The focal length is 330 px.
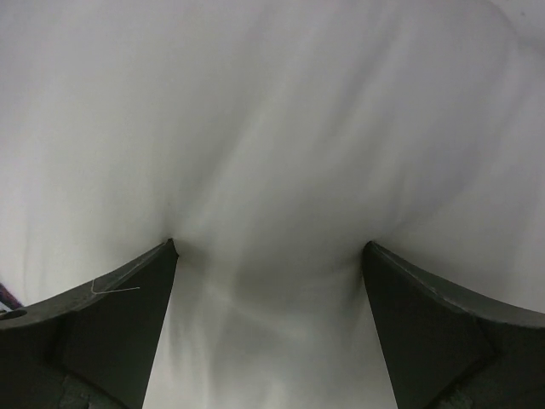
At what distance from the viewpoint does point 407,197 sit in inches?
5.25

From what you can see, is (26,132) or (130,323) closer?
(130,323)

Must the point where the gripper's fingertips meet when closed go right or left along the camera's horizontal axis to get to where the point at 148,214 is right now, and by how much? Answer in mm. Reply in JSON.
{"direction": "left", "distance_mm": 53}

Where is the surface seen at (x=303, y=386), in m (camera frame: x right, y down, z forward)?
(0.016, 0.086, 0.157)

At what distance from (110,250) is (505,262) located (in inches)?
6.85

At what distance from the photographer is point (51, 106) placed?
6.11 inches

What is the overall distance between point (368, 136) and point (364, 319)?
0.082 metres

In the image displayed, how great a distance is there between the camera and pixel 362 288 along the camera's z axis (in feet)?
0.486

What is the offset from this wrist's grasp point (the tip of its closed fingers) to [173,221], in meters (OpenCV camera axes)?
(-0.042, -0.014, 0.001)

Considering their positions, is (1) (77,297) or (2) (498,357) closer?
(2) (498,357)

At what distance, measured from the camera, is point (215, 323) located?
159 millimetres

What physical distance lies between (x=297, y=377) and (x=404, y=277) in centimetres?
8.6

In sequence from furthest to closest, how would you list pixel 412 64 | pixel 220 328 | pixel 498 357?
pixel 220 328 → pixel 412 64 → pixel 498 357

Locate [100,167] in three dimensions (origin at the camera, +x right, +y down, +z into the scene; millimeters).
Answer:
(-78, -17, 152)

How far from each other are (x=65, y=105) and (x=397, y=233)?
16.1 cm

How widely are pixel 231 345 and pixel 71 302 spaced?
0.301 ft

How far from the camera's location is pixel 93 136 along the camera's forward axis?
15.1 cm

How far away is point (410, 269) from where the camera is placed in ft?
0.355

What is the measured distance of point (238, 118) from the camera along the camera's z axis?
0.445 feet

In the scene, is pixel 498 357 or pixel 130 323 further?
pixel 130 323

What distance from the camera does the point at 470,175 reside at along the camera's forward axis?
130 mm

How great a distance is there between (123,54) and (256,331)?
0.450ft

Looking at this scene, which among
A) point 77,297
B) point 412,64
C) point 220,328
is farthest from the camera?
point 220,328

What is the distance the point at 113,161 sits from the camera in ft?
0.489

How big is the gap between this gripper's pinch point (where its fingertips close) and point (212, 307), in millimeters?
39

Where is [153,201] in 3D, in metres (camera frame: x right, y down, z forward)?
(-0.052, -0.002, 0.148)

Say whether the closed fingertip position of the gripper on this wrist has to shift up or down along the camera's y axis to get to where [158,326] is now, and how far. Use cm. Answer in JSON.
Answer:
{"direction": "down", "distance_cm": 2.5}
